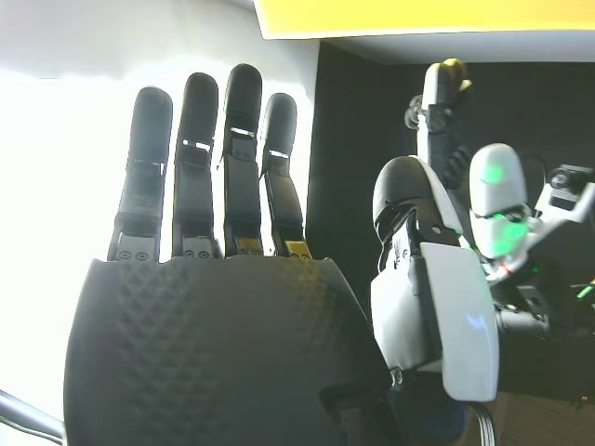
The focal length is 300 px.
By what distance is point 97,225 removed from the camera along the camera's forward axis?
33.9cm

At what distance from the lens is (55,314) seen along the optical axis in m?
0.32

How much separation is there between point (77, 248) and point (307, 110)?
0.43 metres

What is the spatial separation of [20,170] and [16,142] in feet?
0.09

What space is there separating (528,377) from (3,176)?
1380 millimetres

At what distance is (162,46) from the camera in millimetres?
361

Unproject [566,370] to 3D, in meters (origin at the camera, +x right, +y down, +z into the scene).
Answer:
(0.850, 0.443, 0.894)

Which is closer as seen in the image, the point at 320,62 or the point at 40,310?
the point at 40,310

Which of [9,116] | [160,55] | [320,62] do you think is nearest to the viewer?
[9,116]

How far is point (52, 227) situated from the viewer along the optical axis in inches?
12.19

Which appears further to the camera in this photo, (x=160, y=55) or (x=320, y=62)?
(x=320, y=62)

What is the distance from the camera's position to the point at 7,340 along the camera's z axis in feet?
0.98

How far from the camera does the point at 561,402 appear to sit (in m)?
0.93

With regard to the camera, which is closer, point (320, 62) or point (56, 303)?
point (56, 303)

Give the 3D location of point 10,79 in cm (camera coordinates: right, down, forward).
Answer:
(-27.9, -14.7, 26.7)

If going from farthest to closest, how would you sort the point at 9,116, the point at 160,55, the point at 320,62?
1. the point at 320,62
2. the point at 160,55
3. the point at 9,116

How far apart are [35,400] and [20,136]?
294 millimetres

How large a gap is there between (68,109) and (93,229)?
0.435 feet

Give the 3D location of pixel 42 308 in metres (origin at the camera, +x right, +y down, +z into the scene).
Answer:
(-0.286, 0.084, 0.313)

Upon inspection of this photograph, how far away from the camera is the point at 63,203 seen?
12.35 inches

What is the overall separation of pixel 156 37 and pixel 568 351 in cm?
130.5

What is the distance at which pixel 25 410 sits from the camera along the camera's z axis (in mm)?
292

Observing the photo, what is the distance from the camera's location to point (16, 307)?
29.8 cm
